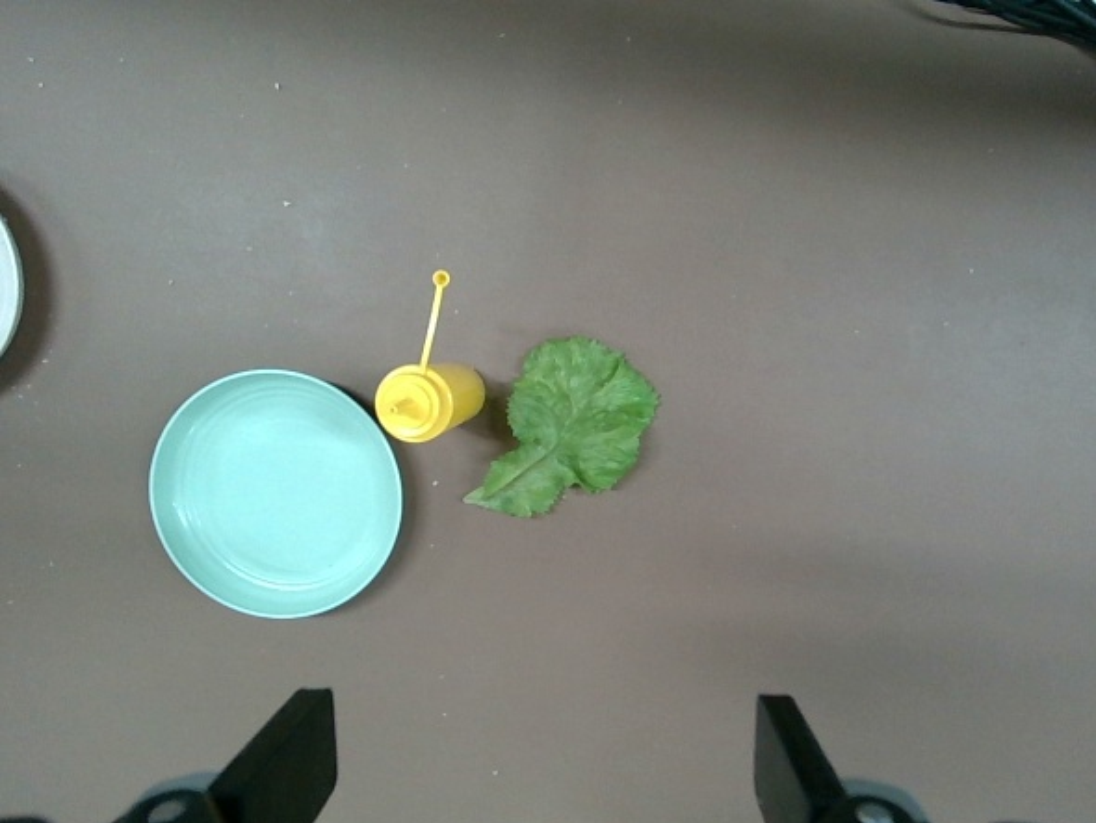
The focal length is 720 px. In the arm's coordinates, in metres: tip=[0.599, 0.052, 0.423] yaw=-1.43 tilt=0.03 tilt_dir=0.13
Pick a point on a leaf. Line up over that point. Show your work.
Leaf: pixel (580, 404)
Spot straight below the gripper: (580, 480)
Gap right in the image ≈ 0.000 m
Gap up in the image ≈ 0.061 m
Image right, in the arm's axes = (cos(yaw), sin(yaw)) = (cos(-1.43), sin(-1.43)) = (0.140, -0.990)
Image up, in the arm's axes = (-sin(yaw), cos(yaw)) = (0.990, 0.140)
Move = gap right · image right + gap up · image up = 0.000 · (0.140, -0.990) + 0.061 · (0.990, 0.140) = (0.060, 0.009) m
New position = tip + move = (0.599, 0.052) + (0.060, 0.009) = (0.659, 0.061) m
Distance to move = √(0.060² + 0.009²) = 0.061 m
Lined up before moving (within 0.02 m)? 0.061 ≥ 0.02, so no
